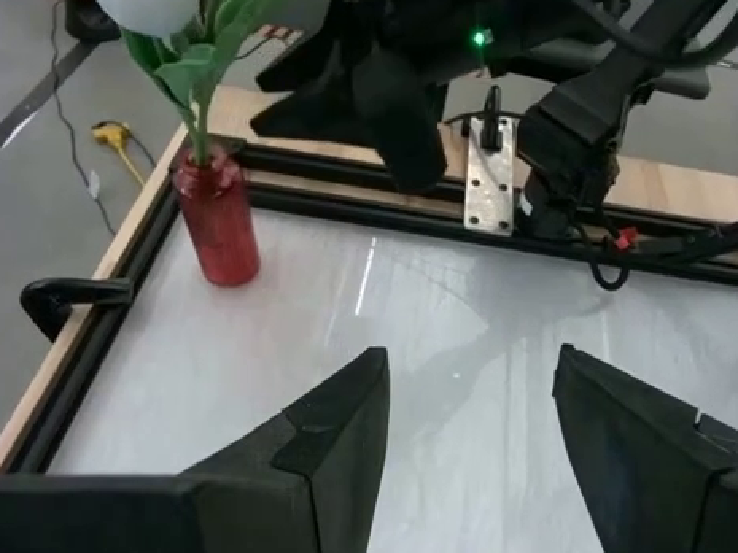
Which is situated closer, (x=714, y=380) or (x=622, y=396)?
(x=622, y=396)

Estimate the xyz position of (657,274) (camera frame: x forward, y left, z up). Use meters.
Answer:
(0.509, -0.304, 0.003)

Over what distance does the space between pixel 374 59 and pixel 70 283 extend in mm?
328

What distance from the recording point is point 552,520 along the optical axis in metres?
0.371

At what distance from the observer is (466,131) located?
0.606 metres

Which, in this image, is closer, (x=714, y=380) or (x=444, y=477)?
(x=444, y=477)

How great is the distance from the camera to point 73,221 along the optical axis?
5.272 ft

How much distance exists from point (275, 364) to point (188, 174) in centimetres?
16.4

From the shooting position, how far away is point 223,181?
0.394m

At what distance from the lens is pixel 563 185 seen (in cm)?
42.7

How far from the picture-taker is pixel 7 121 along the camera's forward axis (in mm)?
1839

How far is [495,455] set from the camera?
1.305 ft

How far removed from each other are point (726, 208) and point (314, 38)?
52.9 centimetres

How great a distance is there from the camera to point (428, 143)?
0.768 feet

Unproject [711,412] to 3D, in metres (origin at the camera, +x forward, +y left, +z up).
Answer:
(0.423, -0.305, -0.122)

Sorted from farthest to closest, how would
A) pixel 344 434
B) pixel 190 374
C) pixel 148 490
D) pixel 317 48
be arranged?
pixel 190 374 → pixel 317 48 → pixel 344 434 → pixel 148 490

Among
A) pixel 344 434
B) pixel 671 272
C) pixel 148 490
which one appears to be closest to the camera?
pixel 148 490

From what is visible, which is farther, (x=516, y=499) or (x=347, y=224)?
(x=347, y=224)

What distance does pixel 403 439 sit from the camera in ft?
1.325

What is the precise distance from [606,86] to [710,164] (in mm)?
1899

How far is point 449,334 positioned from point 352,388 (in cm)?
38.4

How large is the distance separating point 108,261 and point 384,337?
9.99 inches

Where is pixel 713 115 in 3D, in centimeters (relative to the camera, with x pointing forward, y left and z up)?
(207.0, -149.6, 70.4)
